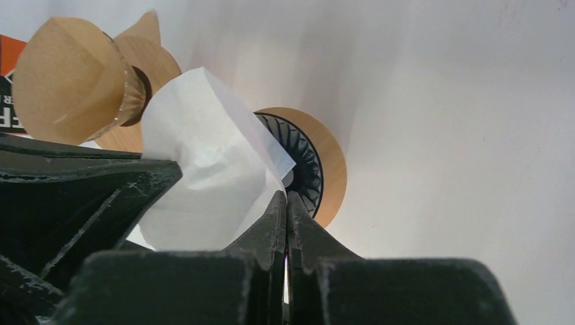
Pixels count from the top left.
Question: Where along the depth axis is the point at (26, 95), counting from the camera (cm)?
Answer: 23.1 centimeters.

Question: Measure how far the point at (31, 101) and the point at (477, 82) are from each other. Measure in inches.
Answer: About 17.4 inches.

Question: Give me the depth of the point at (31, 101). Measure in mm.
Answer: 228 millimeters.

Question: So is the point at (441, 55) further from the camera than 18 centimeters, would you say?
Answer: yes

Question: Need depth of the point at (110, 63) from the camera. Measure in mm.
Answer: Depth: 224 millimeters.

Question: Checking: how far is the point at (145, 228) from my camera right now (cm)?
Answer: Around 17.1 centimeters.

